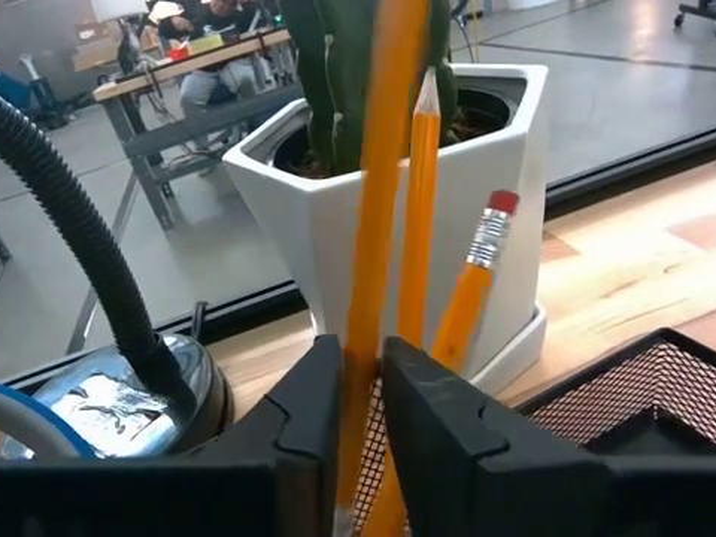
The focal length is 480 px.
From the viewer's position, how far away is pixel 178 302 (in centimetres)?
203.8

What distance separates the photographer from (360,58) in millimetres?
178

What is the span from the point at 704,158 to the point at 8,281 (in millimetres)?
3200

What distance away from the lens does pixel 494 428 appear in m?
0.066

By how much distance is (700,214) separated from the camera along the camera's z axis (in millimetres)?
340

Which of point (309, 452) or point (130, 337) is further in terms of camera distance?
point (130, 337)

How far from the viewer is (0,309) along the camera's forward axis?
7.661 ft

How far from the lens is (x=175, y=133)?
2575 mm

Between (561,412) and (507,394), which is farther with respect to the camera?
(507,394)

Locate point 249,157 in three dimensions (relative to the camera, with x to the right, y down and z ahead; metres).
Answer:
(-0.050, -0.051, 0.217)

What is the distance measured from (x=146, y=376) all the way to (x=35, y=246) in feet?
11.053

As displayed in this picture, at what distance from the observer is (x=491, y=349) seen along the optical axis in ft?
0.756

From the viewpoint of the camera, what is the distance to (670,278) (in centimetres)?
29.3

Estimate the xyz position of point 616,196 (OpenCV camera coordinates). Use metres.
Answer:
(0.195, -0.055, 0.383)

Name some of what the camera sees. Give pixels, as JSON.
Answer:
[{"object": "orange pencil", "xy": [376, 224]}]

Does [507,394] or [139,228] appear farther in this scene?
[139,228]

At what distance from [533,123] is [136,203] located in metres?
3.483

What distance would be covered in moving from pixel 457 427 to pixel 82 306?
2.497 m
